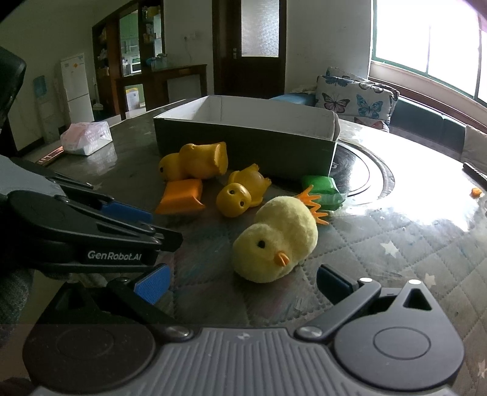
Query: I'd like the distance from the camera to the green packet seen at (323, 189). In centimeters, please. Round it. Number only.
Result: 24
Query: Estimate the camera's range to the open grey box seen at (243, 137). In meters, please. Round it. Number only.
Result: 0.28
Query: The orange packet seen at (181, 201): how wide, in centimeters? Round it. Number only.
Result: 4
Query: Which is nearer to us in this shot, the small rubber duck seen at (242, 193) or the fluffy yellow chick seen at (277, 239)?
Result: fluffy yellow chick
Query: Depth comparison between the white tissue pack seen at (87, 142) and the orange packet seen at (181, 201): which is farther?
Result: white tissue pack
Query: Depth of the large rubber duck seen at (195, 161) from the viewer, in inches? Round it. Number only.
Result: 10
